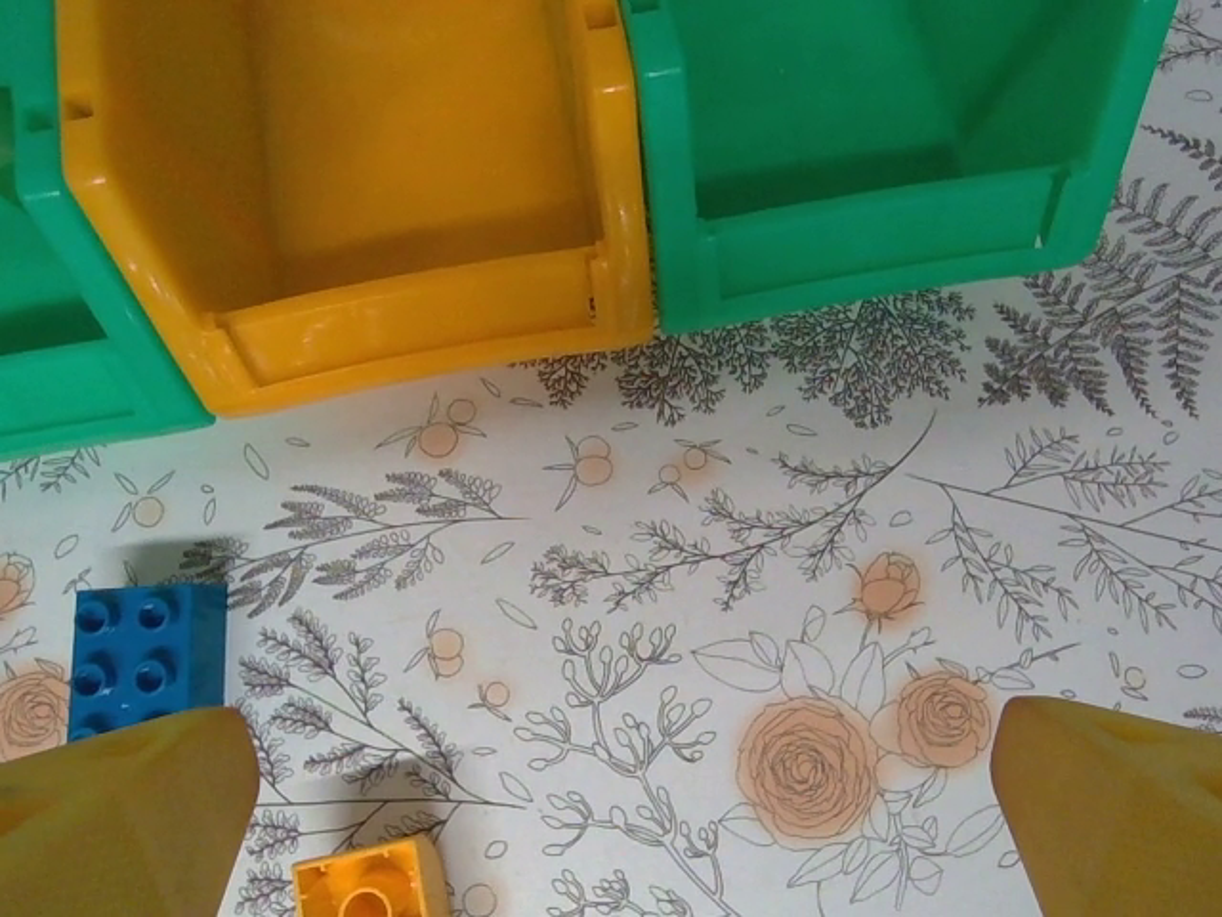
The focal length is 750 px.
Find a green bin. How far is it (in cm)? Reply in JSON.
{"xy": [58, 365], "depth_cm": 18.4}
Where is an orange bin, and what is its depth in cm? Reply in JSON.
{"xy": [365, 172], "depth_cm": 23.6}
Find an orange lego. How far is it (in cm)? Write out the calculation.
Pixel: (373, 885)
Endpoints: (293, 875), (443, 875)
Span in the image = 443 - 293 = 150 px
Physical span ≈ 3.7 cm
Depth = focal length · physical span / span in the image = 750 · 3.7 / 150 = 18.5 cm
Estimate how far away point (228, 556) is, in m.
0.220
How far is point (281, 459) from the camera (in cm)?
22.5
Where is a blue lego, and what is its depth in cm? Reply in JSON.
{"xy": [151, 660], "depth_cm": 19.2}
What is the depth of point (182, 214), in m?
0.178
